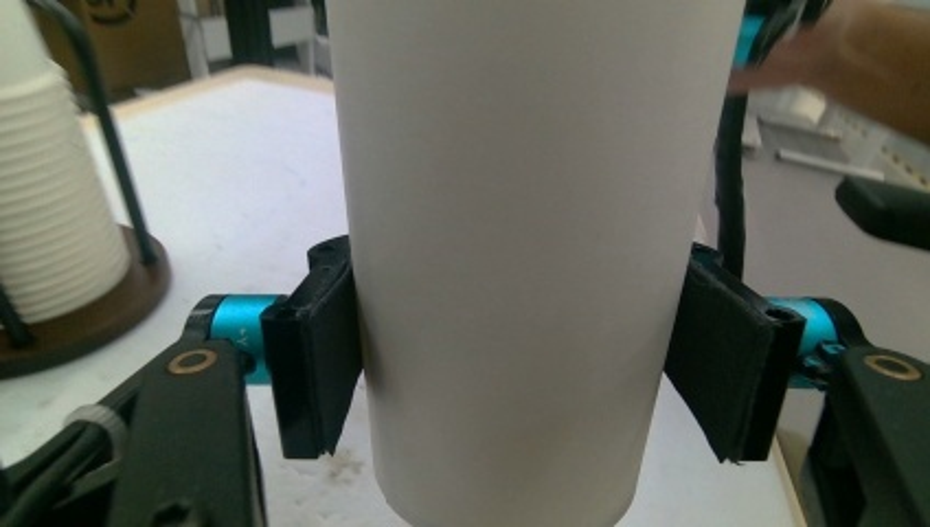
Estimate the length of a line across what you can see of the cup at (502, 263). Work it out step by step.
Actual span ≈ 5.5 cm
Edge pixels: (354, 263), (685, 263)
Span in the image = 685 - 354 = 331 px
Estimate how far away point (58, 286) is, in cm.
20.5
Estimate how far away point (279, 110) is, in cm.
48.2
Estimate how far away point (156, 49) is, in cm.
216.0
